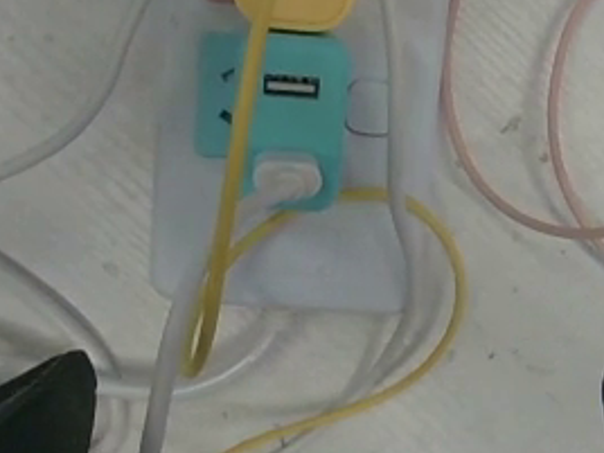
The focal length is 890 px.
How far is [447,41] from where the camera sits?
272 millimetres

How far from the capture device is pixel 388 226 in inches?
10.16

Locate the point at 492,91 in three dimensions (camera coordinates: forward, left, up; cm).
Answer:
(27.5, -6.0, 4.2)

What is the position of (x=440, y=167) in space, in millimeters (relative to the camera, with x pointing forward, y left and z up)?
(282, -44, 18)

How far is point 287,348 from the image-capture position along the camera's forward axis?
294mm

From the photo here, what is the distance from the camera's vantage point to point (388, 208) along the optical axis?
251 millimetres

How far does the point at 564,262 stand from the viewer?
28.7cm

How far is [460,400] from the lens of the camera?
0.298 meters

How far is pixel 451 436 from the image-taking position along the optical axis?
0.301 metres

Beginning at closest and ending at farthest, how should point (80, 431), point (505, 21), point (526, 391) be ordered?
point (80, 431), point (505, 21), point (526, 391)

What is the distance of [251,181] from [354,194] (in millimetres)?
46

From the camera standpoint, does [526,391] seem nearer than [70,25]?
No

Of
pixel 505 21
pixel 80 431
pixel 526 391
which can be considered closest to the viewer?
pixel 80 431

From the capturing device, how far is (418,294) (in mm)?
290

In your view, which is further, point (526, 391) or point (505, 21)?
point (526, 391)

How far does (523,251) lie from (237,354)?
0.328ft

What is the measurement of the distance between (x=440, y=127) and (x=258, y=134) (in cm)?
9.2

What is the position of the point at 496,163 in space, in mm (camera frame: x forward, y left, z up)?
(280, -62, 20)

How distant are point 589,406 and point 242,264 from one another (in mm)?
133

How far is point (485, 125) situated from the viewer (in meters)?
0.277

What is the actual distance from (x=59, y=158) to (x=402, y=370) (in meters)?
0.130

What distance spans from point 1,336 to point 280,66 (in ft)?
0.491
